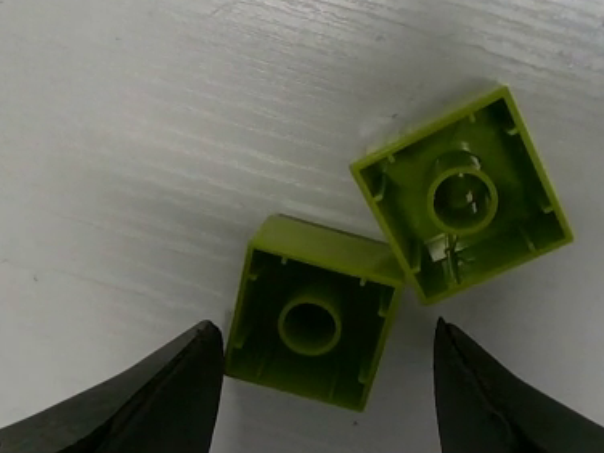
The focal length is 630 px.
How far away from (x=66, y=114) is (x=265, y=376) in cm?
7.4

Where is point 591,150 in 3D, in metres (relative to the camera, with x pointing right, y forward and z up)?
(0.061, 0.130, 0.016)

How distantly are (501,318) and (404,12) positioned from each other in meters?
0.07

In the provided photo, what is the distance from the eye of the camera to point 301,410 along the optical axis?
6.30 inches

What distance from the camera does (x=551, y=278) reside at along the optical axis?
0.456 ft

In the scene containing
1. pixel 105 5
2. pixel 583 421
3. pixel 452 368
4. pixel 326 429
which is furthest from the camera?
pixel 326 429

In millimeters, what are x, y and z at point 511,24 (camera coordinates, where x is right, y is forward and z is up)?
(42, 126, 40)

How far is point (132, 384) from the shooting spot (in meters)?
0.10

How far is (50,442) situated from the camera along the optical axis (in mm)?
80

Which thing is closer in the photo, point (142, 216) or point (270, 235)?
point (270, 235)

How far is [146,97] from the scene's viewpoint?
143mm

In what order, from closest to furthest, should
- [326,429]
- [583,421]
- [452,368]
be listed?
[583,421], [452,368], [326,429]

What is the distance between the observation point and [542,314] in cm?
14.2

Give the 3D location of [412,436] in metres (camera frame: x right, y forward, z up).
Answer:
(0.028, 0.157, -0.054)

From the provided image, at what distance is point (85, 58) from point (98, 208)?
34mm

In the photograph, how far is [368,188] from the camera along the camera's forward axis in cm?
11.7

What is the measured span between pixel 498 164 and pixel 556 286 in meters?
0.04

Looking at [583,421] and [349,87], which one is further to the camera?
[349,87]

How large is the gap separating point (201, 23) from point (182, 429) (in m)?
0.08

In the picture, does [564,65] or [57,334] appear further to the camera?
[57,334]

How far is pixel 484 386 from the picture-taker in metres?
0.10

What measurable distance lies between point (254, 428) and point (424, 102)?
9.3 cm

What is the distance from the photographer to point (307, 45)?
134 millimetres
